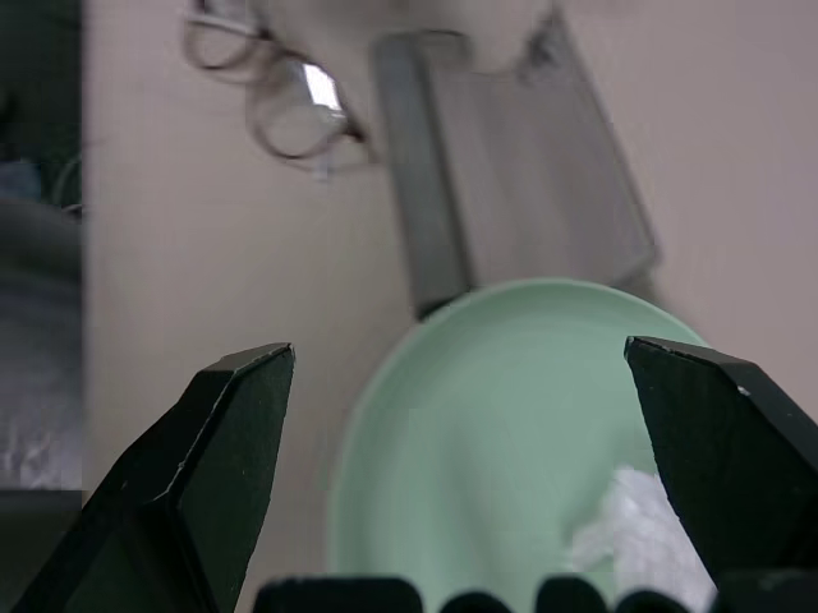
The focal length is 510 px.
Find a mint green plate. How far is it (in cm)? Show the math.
Location: (492, 431)
Opposite edges: (366, 389), (608, 484)
Apparent size = √((608 - 366)² + (484 - 389)²) = 260 px
Actual size ≈ 11.1 cm
Depth = focal length · actual size / apparent size = 510 · 11.1 / 260 = 21.8 cm
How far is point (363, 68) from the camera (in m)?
0.265
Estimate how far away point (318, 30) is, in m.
0.271
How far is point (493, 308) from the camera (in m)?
0.216
